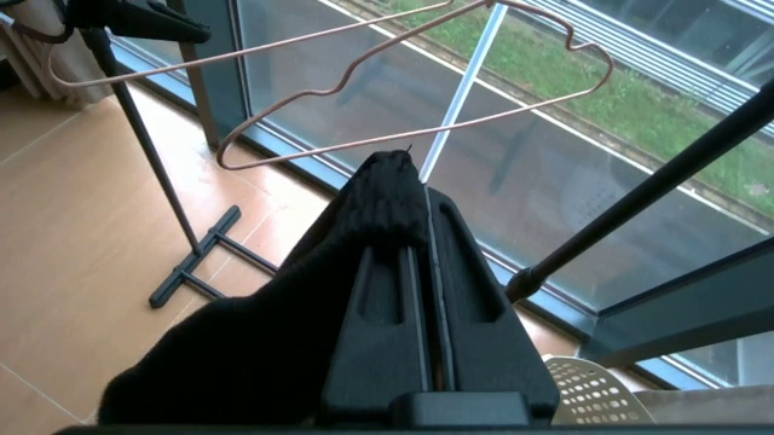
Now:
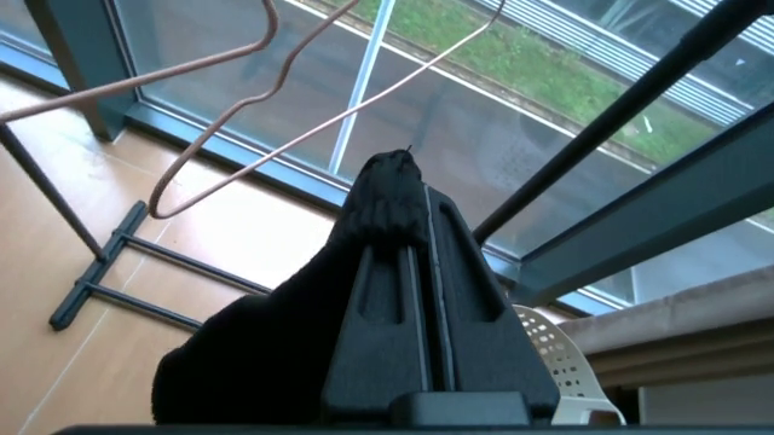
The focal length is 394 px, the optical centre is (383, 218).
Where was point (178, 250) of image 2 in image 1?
[259, 254]
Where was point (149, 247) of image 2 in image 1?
[236, 247]
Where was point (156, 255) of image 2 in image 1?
[241, 255]
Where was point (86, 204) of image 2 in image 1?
[192, 203]
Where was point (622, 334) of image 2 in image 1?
[718, 419]
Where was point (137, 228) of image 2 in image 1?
[228, 230]
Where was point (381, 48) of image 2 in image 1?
[474, 84]
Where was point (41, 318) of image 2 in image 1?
[143, 296]
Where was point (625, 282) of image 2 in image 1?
[729, 361]
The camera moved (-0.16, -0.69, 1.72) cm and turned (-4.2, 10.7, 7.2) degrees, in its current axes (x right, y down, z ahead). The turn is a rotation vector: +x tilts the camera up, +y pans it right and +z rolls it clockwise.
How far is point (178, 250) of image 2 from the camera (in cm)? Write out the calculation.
In image 1: (259, 254)
Lens distortion: small
Without the rotation = (259, 254) rotated by (4.2, -10.7, -7.2) degrees = (177, 248)
Parallax in y = 248 − 250 = -2 px, too small to triangulate
Depth by eye ≈ 120.7 cm
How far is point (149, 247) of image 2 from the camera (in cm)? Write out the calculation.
In image 1: (236, 247)
Lens distortion: small
Without the rotation = (236, 247) rotated by (4.2, -10.7, -7.2) degrees = (149, 244)
Parallax in y = 244 − 247 = -3 px, too small to triangulate
Depth by eye ≈ 117.1 cm
